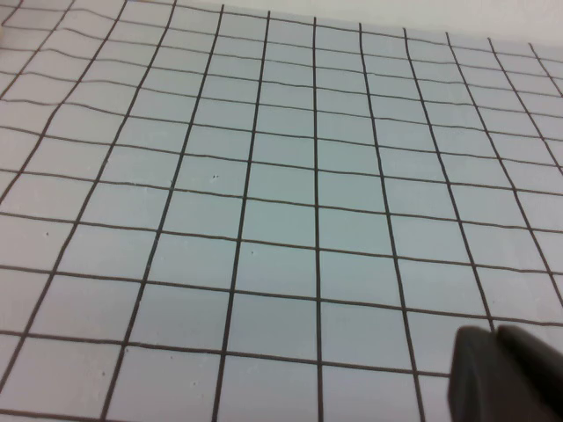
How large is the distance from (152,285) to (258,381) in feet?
0.27

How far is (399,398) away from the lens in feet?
0.90

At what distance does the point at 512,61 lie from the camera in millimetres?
576

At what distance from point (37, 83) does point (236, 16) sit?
0.23 meters

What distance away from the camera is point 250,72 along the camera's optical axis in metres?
0.49

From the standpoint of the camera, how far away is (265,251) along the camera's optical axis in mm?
334

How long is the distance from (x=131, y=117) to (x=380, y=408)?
280 millimetres

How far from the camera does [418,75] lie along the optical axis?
52.4 centimetres

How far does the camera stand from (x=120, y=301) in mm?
293

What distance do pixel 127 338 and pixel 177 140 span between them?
175mm

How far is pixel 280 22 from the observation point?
56.6 centimetres

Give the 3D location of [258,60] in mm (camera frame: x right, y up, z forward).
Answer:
(-20, 153, 504)

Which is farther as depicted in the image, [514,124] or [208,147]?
[514,124]

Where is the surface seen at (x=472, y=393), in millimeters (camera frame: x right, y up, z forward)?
(36, -32, 101)

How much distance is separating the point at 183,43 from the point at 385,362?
14.18 inches

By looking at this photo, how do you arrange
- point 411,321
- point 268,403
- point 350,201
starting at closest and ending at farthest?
point 268,403, point 411,321, point 350,201

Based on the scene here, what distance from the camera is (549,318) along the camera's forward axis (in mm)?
329

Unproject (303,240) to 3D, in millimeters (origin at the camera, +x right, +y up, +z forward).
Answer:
(16, -12, 345)

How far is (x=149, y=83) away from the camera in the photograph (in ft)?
1.48

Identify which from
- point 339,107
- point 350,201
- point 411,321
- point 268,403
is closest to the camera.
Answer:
point 268,403

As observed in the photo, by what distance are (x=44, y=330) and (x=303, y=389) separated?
135mm

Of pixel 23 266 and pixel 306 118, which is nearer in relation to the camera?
pixel 23 266

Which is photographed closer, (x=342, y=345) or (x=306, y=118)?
(x=342, y=345)
